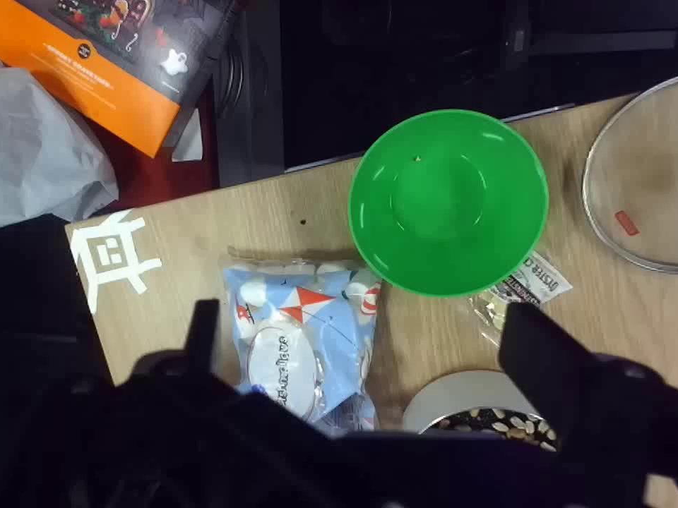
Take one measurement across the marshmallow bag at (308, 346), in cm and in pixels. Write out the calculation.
Actual span ~ 13.5 cm
Opposite edges: (234, 344), (371, 349)
Span in the image = sqrt((371 - 234)**2 + (349 - 344)**2) = 137 px
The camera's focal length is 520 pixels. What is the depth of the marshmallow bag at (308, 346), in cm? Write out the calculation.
Depth = focal length * actual span / span in the image = 520 * 13.5 / 137 = 51.2 cm
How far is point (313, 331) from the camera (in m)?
0.481
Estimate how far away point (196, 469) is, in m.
0.105
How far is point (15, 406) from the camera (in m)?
1.487
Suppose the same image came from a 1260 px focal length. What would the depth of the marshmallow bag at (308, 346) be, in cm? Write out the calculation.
Depth = focal length * actual span / span in the image = 1260 * 13.5 / 137 = 124.2 cm
